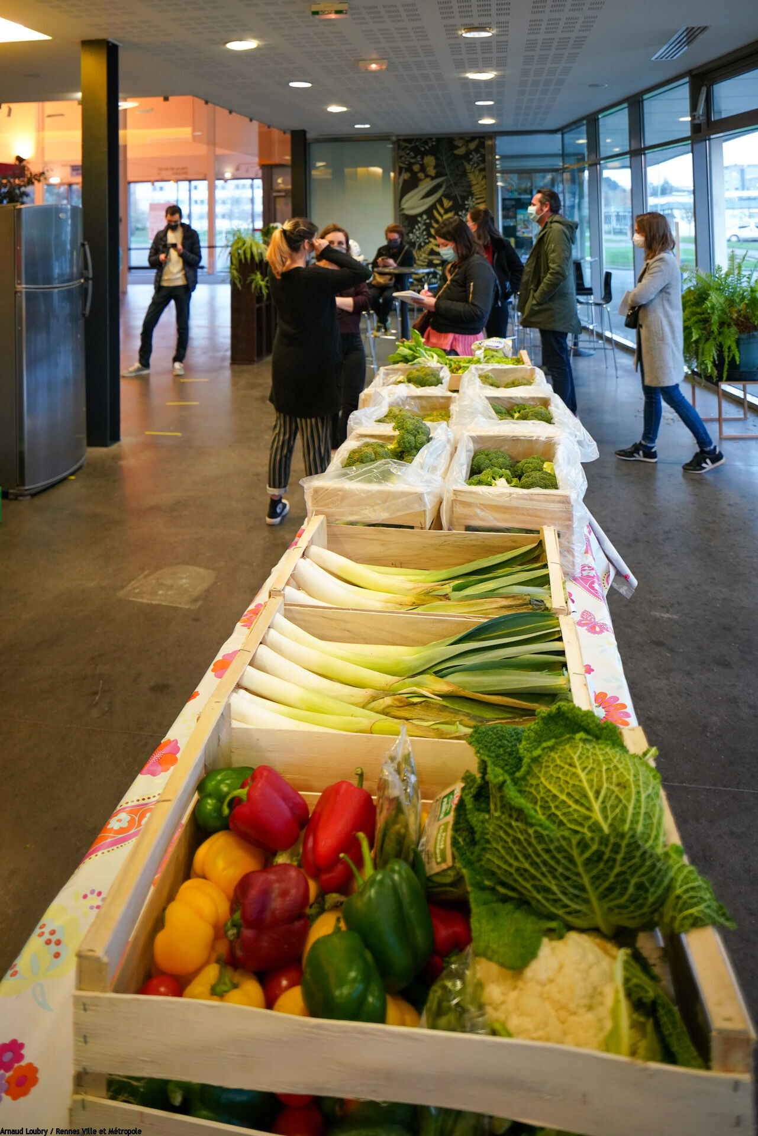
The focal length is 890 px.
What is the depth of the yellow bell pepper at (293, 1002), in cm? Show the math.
Endpoints: (272, 1009), (307, 1009)
Real size: about 4.0 cm
Apparent size = 307 - 272 = 35 px
Depth = focal length * real size / apparent size = 890 * 4.0 / 35 = 101.7 cm
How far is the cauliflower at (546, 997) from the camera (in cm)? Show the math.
Endpoints: (475, 970), (615, 970)
Real size: about 14.2 cm
Apparent size = 615 - 475 = 140 px
Depth = focal length * real size / apparent size = 890 * 14.2 / 140 = 90.3 cm
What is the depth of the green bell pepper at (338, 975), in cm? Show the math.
Endpoints: (339, 928), (339, 1019)
Real size: about 9.6 cm
Apparent size = 1019 - 928 = 91 px
Depth = focal length * real size / apparent size = 890 * 9.6 / 91 = 93.9 cm
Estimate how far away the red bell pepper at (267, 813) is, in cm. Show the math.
Endpoints: (232, 791), (289, 848)
Real size: about 10.9 cm
Apparent size = sqrt((289 - 232)^2 + (848 - 791)^2) = 81 px
Depth = focal length * real size / apparent size = 890 * 10.9 / 81 = 119.8 cm
